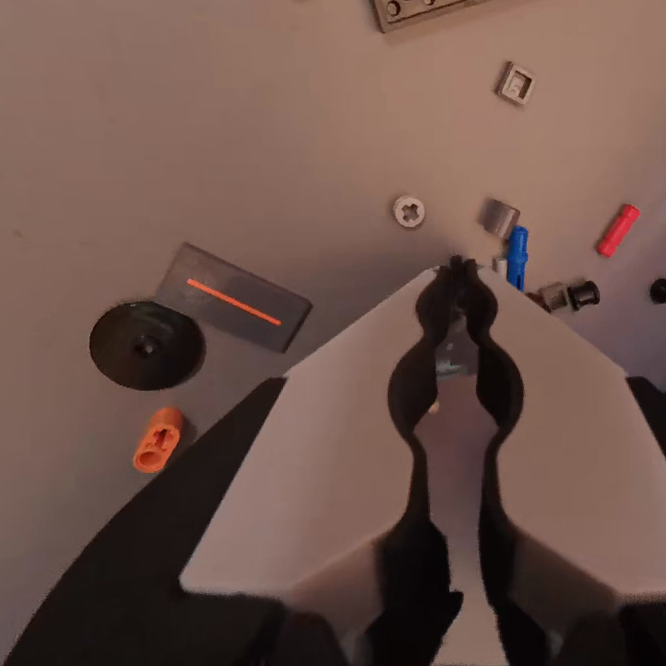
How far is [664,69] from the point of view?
0.429ft

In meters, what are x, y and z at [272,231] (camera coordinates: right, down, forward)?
(-0.012, -0.025, 0.143)

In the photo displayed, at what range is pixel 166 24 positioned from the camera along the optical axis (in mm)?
122

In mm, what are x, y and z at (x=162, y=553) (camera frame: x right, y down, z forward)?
(-18, 26, 73)

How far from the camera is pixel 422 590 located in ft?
0.668

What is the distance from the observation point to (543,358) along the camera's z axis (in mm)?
93

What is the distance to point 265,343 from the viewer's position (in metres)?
0.154

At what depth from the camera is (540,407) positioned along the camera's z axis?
0.274 ft

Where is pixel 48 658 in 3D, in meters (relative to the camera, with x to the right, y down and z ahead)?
(-0.027, 0.033, 0.065)

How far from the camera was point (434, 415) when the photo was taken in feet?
0.563

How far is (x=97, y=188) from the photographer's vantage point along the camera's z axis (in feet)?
0.446

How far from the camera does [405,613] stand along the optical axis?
0.677 feet
